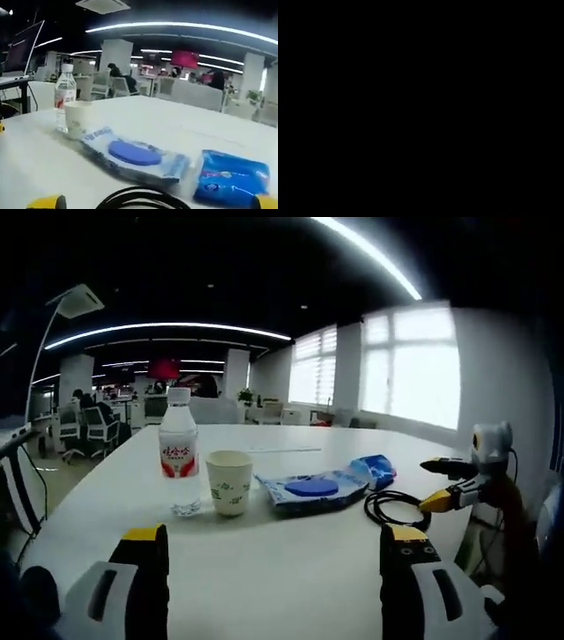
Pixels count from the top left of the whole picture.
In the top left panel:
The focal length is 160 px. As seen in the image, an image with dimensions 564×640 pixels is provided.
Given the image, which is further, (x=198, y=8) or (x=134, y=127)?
(x=198, y=8)

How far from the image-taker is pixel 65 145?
0.323 meters

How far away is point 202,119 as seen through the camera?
718mm

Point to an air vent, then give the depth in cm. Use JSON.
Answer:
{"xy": [103, 1], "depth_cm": 289.4}

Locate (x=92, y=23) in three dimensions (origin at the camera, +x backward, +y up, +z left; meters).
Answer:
(-4.250, 2.512, 1.455)

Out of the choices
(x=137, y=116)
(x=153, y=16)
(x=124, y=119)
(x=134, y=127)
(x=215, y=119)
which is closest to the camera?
(x=134, y=127)

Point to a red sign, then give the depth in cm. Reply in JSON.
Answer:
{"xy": [185, 58], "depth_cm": 334.0}

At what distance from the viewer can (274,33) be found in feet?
8.154

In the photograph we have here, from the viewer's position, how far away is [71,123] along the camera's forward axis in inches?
13.36

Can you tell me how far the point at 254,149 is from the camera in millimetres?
398

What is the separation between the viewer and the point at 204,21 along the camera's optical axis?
334.6 cm

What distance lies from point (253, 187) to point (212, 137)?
322 mm

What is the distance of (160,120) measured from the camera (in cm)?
60.4

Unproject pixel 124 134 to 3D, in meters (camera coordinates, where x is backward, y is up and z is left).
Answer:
(-0.432, -0.082, 0.041)

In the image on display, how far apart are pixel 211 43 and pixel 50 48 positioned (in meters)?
5.426

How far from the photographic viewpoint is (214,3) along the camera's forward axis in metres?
2.541

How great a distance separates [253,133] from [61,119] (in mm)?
768

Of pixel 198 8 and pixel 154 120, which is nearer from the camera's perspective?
pixel 154 120

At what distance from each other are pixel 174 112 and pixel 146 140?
410 millimetres
